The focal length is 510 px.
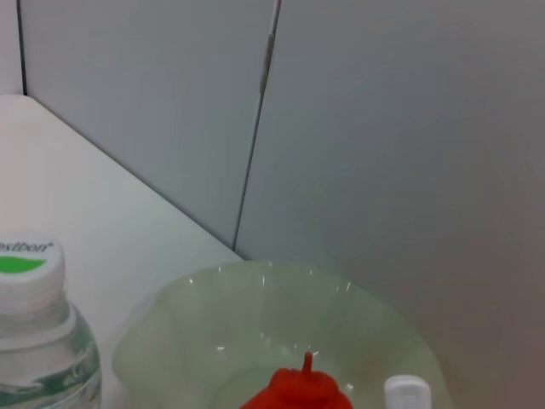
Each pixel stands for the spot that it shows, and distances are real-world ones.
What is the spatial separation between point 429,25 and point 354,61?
0.187ft

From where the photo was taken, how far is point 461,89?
0.307 meters

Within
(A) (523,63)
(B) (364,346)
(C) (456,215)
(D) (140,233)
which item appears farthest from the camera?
(D) (140,233)

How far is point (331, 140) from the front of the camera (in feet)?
1.258

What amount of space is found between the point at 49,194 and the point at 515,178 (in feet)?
1.423

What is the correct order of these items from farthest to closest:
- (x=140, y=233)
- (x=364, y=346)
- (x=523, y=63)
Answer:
(x=140, y=233) > (x=364, y=346) > (x=523, y=63)

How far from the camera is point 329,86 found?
0.369m

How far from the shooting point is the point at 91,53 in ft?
1.859

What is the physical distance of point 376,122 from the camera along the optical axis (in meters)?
0.353

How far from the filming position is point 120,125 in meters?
0.574

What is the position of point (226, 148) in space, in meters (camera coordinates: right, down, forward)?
(-0.046, -0.052, 0.466)

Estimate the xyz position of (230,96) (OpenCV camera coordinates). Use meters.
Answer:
(-0.041, -0.093, 0.441)

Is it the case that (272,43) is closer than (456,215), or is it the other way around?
(456,215)

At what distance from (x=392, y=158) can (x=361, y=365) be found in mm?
156

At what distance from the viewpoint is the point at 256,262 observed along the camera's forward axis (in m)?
0.416

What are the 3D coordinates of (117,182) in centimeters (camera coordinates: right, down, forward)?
(-17.7, -2.5, 57.0)

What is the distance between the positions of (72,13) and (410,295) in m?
0.460

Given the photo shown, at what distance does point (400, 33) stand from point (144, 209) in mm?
325

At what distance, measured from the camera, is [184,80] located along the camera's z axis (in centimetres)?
47.5

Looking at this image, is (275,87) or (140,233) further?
(140,233)

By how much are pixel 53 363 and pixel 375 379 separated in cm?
23.7

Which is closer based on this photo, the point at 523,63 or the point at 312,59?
the point at 523,63

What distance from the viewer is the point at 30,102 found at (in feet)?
2.242
